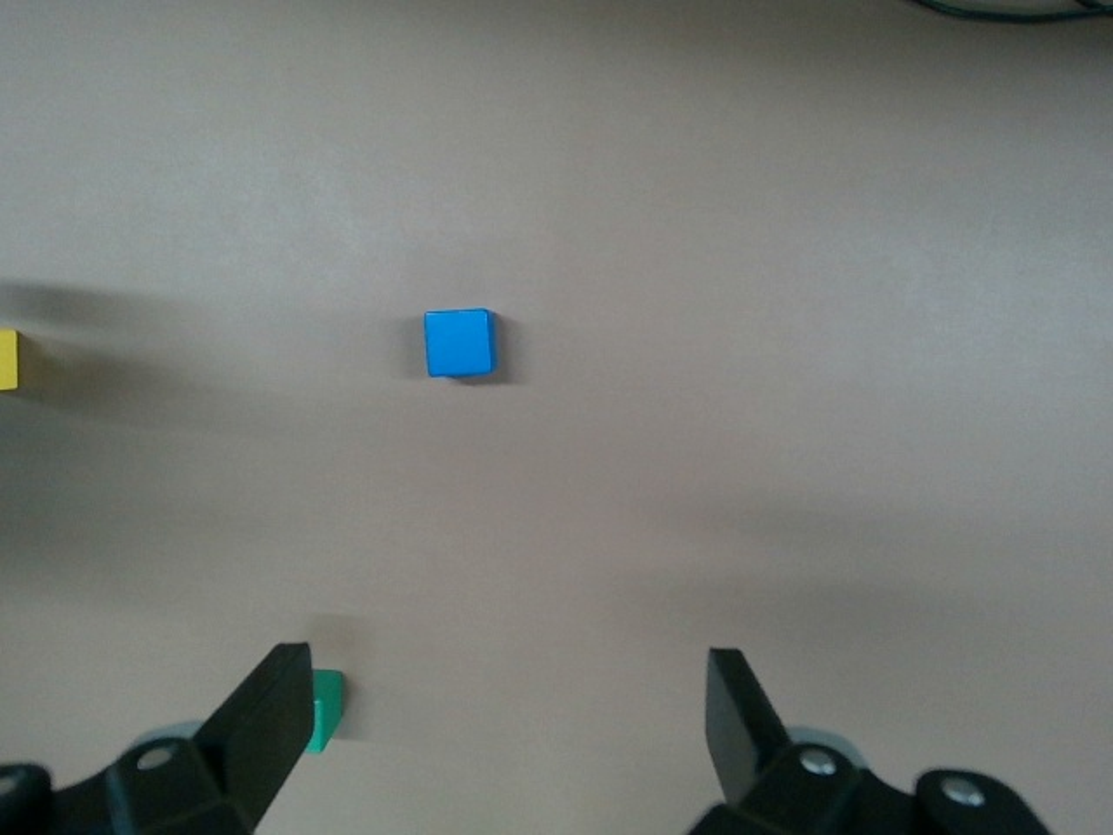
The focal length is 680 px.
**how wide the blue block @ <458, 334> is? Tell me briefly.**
5.1 cm, roughly.

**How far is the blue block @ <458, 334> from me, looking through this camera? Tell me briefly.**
I'd estimate 50.8 cm.

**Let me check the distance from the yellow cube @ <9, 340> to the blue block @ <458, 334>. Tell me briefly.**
Approximately 38.2 cm.

